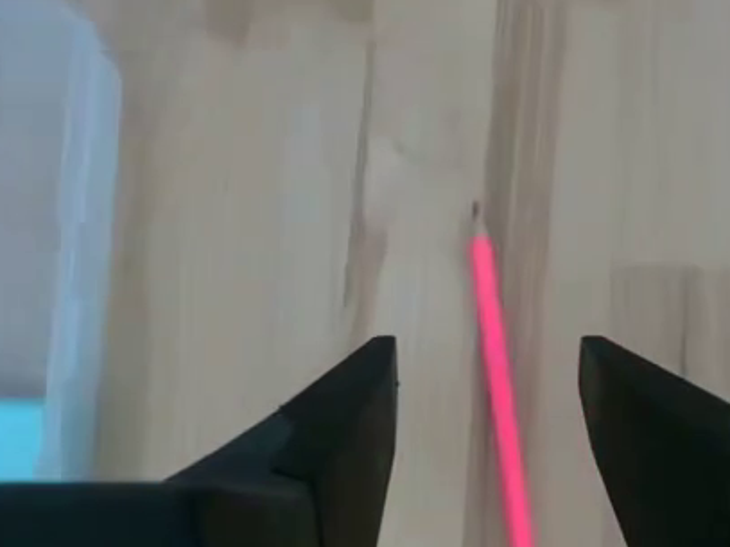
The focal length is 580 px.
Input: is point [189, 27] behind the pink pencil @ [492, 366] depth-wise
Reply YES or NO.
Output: YES
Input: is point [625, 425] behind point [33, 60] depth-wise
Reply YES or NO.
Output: NO
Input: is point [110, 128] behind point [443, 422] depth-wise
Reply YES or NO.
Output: YES
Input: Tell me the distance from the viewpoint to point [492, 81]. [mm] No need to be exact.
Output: 207
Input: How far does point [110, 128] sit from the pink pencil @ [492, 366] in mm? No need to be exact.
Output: 161
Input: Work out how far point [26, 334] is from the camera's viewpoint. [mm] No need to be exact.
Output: 213
